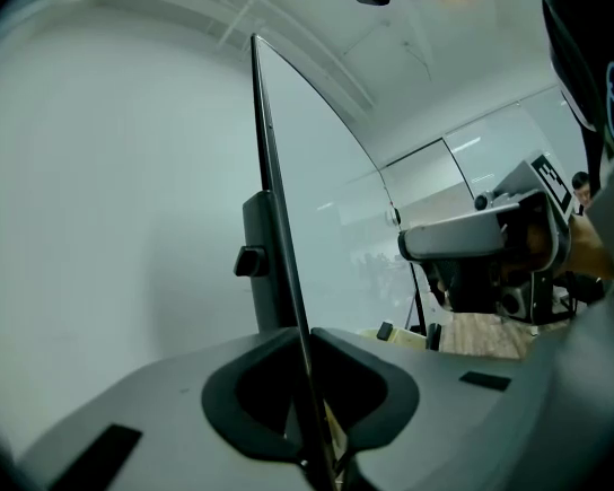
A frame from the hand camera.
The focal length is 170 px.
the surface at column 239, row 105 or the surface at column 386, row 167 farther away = surface at column 386, row 167
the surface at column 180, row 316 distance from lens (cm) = 41.0
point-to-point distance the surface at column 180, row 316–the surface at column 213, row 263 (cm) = 19.9
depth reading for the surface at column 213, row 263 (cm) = 52.8
